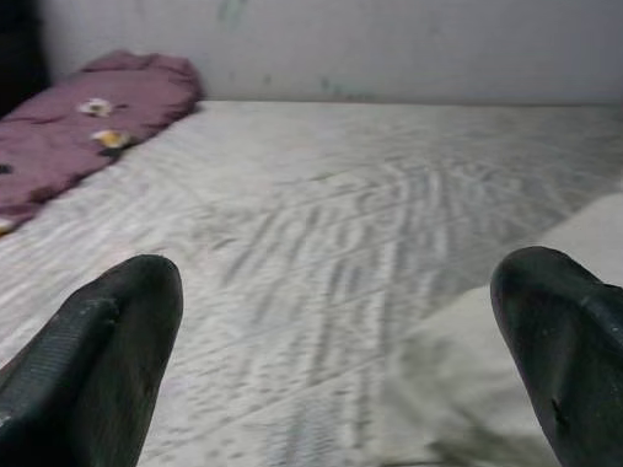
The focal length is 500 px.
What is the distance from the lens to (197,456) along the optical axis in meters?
0.42

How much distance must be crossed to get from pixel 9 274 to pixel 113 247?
0.14m

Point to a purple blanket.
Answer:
(25,128)

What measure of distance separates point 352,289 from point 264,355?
0.515ft

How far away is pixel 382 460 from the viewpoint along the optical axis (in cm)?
40.7

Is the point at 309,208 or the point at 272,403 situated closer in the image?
the point at 272,403

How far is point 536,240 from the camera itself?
2.417 feet

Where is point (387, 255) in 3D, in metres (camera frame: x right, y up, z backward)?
(0.107, -0.031, -0.709)

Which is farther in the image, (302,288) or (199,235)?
(199,235)

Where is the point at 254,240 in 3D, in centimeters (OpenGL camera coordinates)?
(-8.6, -1.0, -75.9)

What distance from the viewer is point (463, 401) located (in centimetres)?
38.9

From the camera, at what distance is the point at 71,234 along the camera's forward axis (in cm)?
80.4

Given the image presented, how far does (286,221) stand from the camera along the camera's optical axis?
0.81 m

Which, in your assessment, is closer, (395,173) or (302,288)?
(302,288)

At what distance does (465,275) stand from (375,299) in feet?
0.43

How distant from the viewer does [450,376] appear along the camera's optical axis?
15.77 inches

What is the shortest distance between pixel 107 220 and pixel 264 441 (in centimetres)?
55.5

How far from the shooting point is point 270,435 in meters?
0.43
